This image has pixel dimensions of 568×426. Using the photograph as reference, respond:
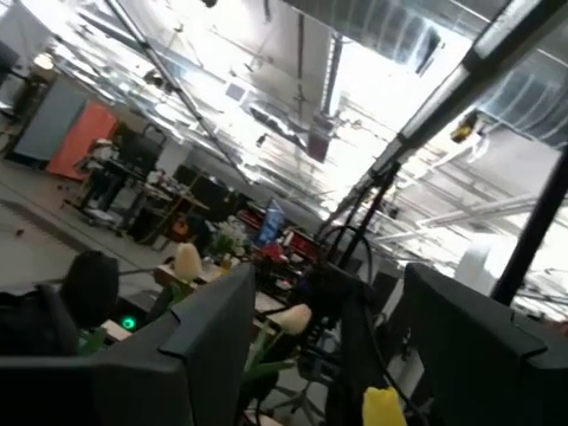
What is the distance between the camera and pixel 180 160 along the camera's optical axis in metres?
6.086

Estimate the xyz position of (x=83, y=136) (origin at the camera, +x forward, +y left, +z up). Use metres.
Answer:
(6.112, 3.139, 1.196)

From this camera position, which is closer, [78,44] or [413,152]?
[413,152]

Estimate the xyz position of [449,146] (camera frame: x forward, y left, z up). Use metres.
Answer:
(3.913, -1.716, 0.695)

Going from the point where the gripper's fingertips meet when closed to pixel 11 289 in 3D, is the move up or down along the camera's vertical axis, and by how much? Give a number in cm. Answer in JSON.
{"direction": "down", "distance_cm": 51.3}

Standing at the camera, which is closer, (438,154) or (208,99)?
(438,154)

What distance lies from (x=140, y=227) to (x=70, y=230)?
1.388 metres

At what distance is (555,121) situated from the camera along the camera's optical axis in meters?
2.404

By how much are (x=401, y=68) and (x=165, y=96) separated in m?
4.329

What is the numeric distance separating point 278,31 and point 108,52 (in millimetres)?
3184

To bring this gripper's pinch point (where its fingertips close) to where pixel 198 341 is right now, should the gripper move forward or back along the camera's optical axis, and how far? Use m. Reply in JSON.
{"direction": "back", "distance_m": 0.046}

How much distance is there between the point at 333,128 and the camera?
4932 mm

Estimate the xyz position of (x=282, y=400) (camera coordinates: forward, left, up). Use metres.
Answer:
(3.250, 0.014, -1.601)

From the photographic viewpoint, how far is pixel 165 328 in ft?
0.223

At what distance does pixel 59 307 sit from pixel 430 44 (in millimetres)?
2710

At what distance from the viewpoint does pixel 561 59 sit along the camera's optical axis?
7.837 feet

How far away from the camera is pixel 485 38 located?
1636 mm

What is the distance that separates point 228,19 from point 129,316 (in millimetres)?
3444

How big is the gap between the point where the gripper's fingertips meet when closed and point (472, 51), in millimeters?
2025

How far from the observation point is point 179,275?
47.0cm

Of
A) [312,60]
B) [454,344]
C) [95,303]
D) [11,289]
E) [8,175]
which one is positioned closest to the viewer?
[454,344]

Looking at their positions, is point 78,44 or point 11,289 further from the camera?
point 78,44

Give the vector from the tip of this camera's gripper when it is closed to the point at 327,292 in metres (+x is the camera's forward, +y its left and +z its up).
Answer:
(0.501, -0.055, -0.108)

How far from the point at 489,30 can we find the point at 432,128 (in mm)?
897

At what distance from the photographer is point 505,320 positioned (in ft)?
0.228

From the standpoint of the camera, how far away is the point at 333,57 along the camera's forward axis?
3577mm

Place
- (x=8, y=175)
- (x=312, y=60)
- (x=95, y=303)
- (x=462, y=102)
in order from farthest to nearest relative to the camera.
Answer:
(x=8, y=175) > (x=312, y=60) > (x=462, y=102) > (x=95, y=303)
